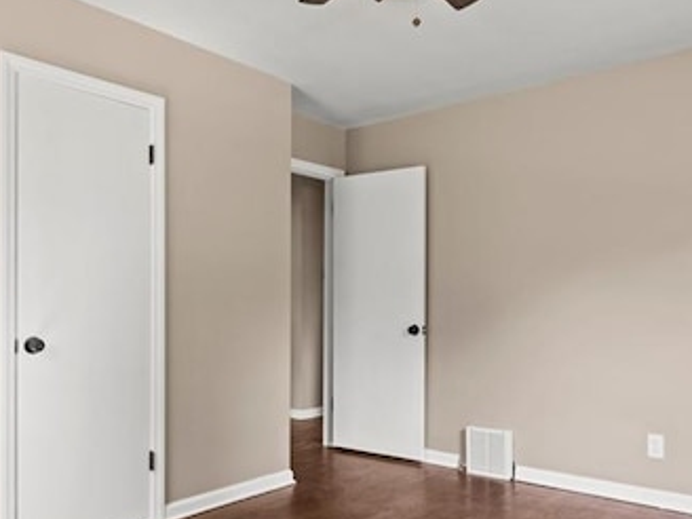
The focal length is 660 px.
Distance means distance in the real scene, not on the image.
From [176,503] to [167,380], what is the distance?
0.65 metres

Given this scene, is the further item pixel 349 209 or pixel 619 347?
pixel 349 209

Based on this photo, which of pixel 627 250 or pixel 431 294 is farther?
pixel 431 294

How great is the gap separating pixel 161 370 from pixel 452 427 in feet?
6.79

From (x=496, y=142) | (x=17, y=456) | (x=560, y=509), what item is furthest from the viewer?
(x=496, y=142)

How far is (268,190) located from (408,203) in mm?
1115

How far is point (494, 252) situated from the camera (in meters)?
4.32

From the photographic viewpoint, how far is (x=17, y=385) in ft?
9.28

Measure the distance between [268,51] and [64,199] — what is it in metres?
1.41

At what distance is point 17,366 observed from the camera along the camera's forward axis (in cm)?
284

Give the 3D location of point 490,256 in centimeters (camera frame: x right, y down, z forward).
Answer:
(96, -1, 434)

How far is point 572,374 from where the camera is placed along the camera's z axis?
3915 millimetres

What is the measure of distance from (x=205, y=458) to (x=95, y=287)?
114 cm

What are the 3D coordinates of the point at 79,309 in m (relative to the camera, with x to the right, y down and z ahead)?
(-1.24, 0.24, 3.07)

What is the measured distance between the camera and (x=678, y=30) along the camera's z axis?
3.38 metres

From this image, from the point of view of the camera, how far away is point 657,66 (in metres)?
3.74

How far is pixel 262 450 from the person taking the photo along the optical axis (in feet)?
12.8

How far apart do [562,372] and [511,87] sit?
6.01 ft

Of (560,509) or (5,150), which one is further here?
(560,509)

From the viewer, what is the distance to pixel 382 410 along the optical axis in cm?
474

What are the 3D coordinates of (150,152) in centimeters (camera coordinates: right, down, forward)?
(-99, -53, 341)

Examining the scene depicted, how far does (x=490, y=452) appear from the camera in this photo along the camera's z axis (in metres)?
4.15

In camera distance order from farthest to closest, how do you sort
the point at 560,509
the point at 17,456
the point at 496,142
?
the point at 496,142 → the point at 560,509 → the point at 17,456
